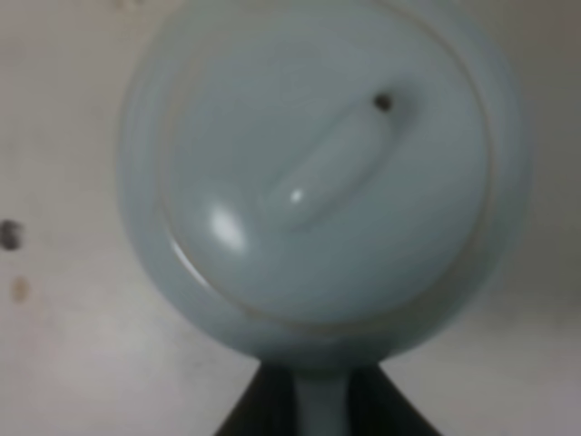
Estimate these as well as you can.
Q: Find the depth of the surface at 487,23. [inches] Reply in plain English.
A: I'd estimate 6.1 inches.
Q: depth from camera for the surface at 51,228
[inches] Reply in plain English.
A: I'd estimate 7.0 inches.
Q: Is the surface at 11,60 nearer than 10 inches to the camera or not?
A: yes
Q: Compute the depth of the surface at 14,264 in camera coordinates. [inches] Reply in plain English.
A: It's 7.1 inches away.
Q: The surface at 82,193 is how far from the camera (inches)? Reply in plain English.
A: Maybe 6.9 inches.
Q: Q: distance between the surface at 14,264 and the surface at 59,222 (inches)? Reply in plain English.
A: Best guess: 0.8 inches.
